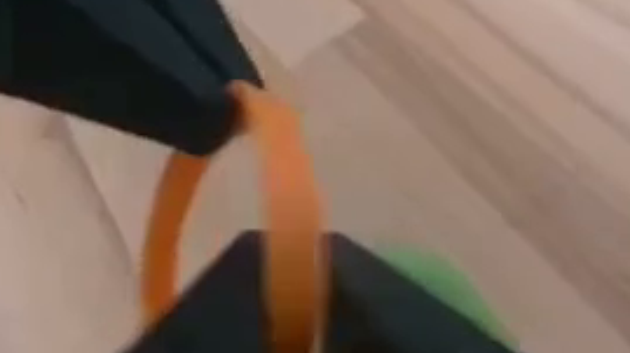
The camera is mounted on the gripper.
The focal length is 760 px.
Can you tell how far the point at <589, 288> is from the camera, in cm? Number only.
23

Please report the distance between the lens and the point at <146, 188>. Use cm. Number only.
30

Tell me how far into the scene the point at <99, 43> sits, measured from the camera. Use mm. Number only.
103

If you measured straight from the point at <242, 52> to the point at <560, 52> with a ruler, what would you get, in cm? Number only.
20

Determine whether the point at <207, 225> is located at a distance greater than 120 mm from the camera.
Yes

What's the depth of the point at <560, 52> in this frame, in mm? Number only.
286

